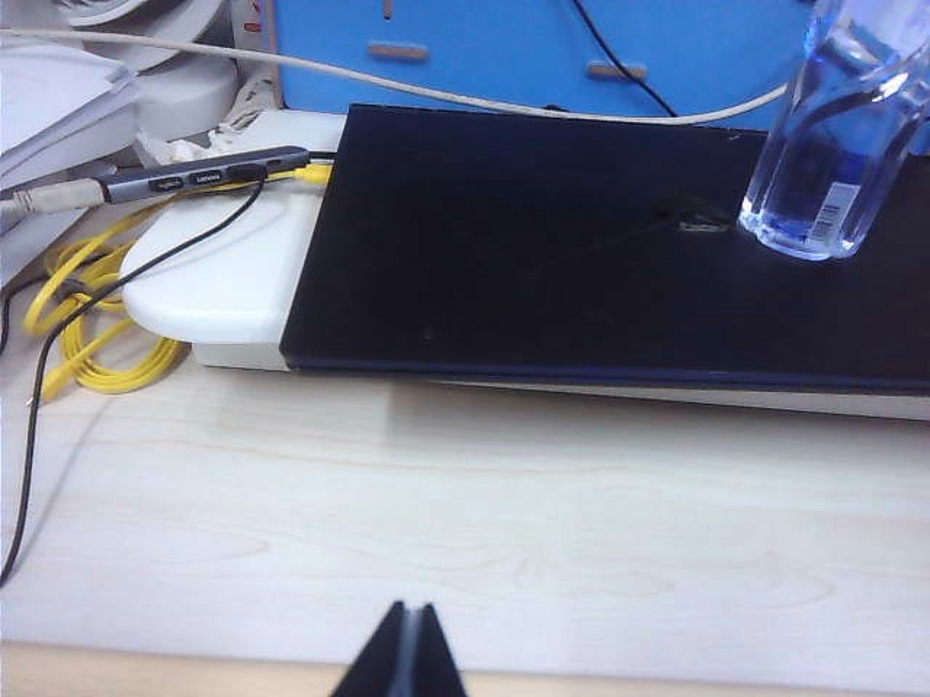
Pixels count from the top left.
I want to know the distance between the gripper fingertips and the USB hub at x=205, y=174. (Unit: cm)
It measures 30.3 centimetres.
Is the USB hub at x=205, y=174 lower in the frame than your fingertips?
No.
